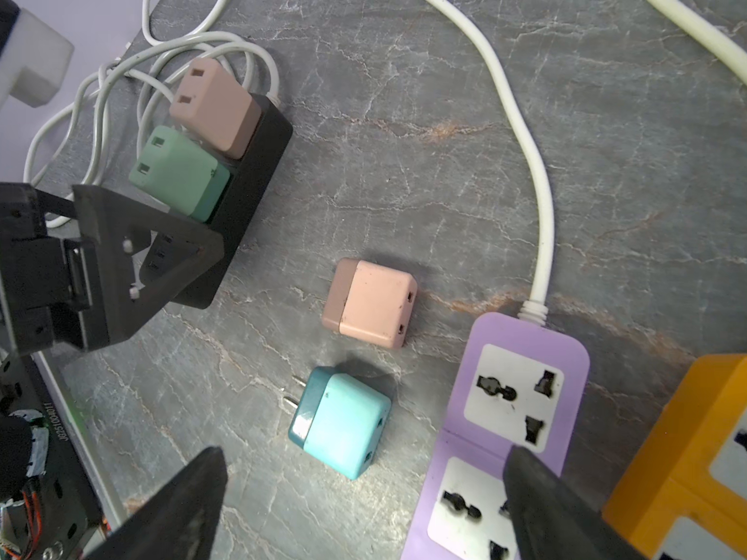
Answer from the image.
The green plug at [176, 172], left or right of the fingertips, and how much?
left: 4.5 inches

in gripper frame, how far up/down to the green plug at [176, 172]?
up: 2.0 inches

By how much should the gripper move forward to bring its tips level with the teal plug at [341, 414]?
roughly 2.5 inches

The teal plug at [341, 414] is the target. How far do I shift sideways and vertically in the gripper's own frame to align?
left: 0.4 inches, then down: 2.0 inches

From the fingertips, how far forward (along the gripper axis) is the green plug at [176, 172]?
roughly 5.9 inches

